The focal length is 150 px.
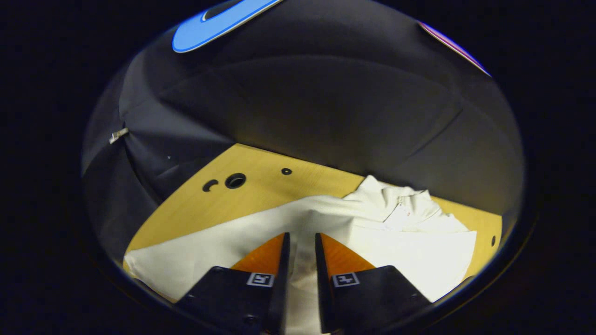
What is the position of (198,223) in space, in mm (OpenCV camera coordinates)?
(-215, 126, 247)

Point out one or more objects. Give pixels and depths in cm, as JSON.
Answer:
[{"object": "garment", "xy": [224, 242], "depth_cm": 21.7}, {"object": "collar", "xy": [395, 202], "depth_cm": 23.3}, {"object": "table", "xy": [260, 186], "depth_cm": 30.7}]

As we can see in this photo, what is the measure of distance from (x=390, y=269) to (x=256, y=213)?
0.235 meters

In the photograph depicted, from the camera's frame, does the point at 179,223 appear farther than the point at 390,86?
Yes

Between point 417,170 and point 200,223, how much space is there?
1.446 ft

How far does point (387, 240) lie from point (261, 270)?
197 mm

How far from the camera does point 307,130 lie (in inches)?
9.40

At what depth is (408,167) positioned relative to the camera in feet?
0.700

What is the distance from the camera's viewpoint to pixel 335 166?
0.998 feet

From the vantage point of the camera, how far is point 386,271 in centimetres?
6.2

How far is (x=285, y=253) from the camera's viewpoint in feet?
0.347

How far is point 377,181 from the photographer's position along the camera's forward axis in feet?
0.921

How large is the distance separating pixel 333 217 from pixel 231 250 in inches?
7.36

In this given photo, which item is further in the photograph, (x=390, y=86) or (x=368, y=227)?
(x=368, y=227)

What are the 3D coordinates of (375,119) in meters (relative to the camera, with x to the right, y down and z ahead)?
(0.100, -0.078, 0.168)

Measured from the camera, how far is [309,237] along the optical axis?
0.654 ft

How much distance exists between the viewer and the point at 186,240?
0.214m

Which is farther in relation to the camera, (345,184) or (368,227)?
(345,184)
